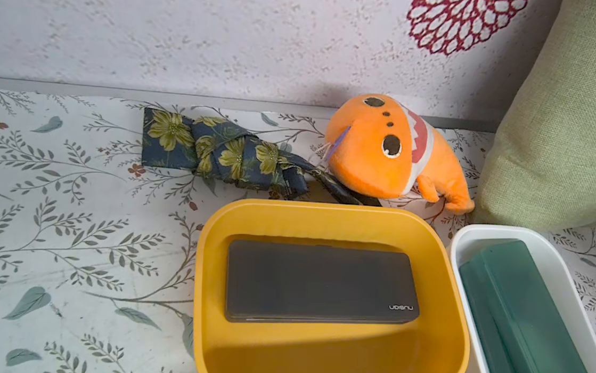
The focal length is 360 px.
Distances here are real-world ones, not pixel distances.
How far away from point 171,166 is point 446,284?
11.52 inches

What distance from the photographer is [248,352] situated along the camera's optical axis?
30.2 centimetres

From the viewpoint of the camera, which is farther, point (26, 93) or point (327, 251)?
point (26, 93)

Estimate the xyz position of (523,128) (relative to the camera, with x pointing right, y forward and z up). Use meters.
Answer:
(0.272, 0.424, 0.064)

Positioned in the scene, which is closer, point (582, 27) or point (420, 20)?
point (582, 27)

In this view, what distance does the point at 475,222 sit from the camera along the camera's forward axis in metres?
0.457

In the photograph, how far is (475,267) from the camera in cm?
38.3

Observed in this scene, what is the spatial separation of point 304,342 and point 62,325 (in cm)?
19.8

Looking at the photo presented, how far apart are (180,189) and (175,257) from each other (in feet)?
0.228

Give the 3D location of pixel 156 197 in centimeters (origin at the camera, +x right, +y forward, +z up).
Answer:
(-13.9, 36.4, -1.2)

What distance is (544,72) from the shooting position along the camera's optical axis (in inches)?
15.89

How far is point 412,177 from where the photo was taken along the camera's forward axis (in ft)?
1.238

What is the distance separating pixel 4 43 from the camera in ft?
1.236

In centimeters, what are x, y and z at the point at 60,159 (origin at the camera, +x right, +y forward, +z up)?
(-22.5, 35.8, 2.2)

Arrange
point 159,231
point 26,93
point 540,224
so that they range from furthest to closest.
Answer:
point 540,224 → point 26,93 → point 159,231

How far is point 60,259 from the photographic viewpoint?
0.313 metres

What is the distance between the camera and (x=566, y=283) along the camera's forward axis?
37.3 centimetres

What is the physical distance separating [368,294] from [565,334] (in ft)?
0.720

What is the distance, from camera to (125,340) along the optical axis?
11.56 inches

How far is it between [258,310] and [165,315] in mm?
83

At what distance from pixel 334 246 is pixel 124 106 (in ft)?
0.878

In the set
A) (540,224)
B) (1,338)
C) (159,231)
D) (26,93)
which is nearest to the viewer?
(1,338)

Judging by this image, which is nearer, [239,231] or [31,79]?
[239,231]
